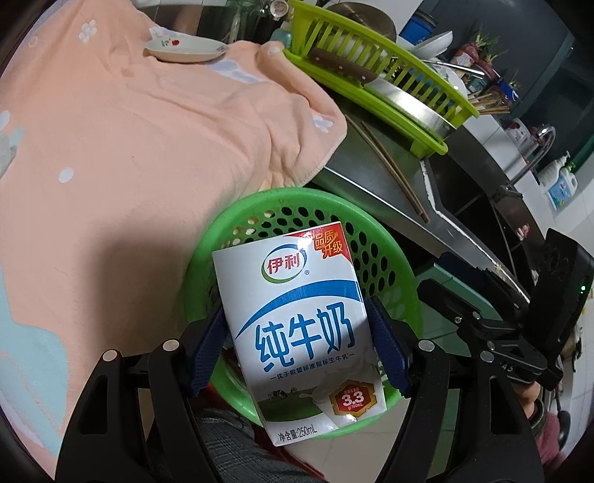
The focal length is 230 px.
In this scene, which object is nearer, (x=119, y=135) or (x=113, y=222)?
(x=113, y=222)

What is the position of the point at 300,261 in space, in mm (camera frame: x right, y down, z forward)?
(1, 9, 103)

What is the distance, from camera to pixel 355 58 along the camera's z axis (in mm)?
305

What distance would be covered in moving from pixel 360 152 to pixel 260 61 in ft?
0.959

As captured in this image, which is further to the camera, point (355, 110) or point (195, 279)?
point (355, 110)

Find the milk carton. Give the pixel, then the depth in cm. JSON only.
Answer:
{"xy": [297, 320], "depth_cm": 9.6}

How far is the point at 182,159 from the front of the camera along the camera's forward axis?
181mm

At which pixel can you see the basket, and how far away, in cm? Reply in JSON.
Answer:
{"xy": [390, 268], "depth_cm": 29.4}

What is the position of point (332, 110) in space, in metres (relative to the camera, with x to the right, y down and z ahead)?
(0.053, -0.202, 0.315)

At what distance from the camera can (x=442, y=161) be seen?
2.117ft

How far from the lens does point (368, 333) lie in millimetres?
98

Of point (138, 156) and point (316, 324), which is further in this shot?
point (138, 156)

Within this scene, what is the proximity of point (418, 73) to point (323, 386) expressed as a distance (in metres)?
0.458

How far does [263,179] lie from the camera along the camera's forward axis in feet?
0.821

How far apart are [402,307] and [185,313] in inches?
9.99

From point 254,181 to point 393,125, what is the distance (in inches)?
13.25

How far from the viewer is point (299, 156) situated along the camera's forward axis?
25.6cm

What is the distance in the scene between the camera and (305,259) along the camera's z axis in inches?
4.08

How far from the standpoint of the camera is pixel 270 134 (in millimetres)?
244
